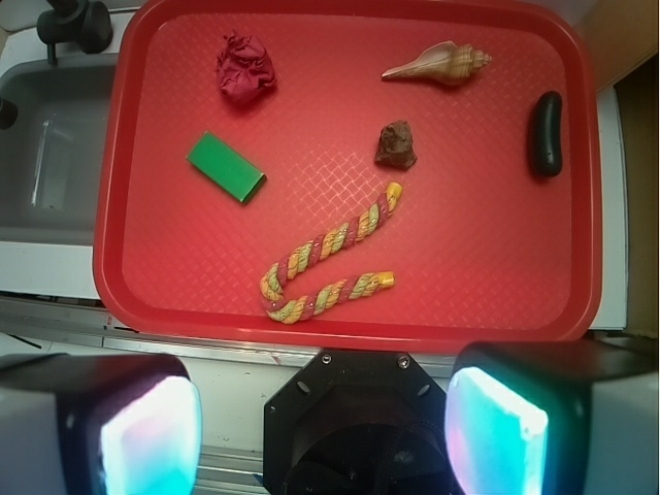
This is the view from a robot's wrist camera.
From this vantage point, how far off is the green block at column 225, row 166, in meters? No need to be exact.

about 0.27 meters

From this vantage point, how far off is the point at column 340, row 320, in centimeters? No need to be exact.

about 27 centimeters

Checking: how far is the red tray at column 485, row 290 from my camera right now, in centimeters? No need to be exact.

about 27 centimeters

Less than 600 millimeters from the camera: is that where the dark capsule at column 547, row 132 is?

yes

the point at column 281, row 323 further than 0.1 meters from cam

yes

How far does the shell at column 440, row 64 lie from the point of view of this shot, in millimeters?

about 271 millimeters

